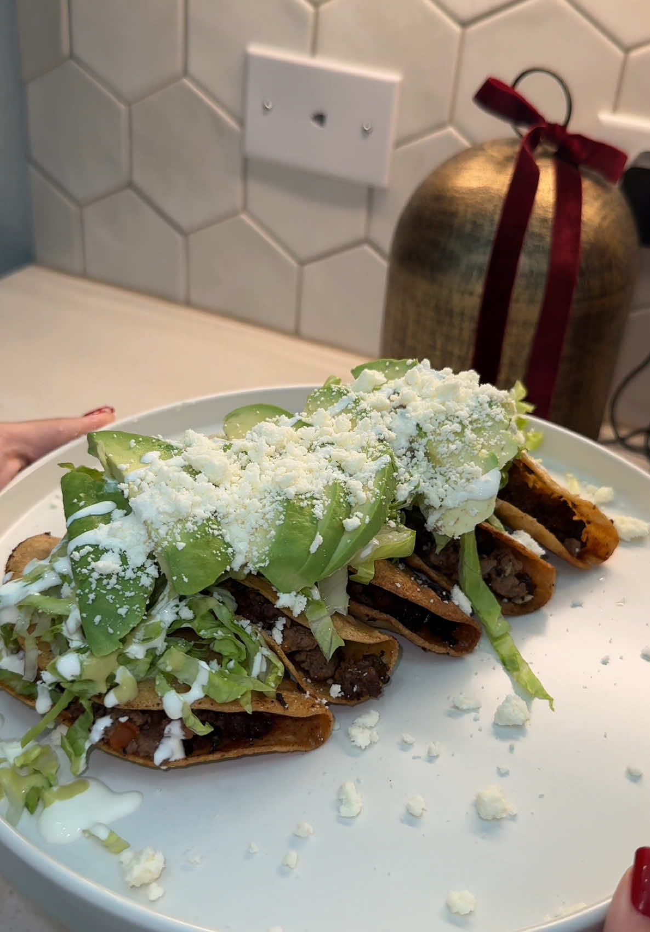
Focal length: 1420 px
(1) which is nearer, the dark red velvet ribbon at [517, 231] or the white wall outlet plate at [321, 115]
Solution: The dark red velvet ribbon
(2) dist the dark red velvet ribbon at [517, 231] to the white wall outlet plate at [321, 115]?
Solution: 23.3 centimetres
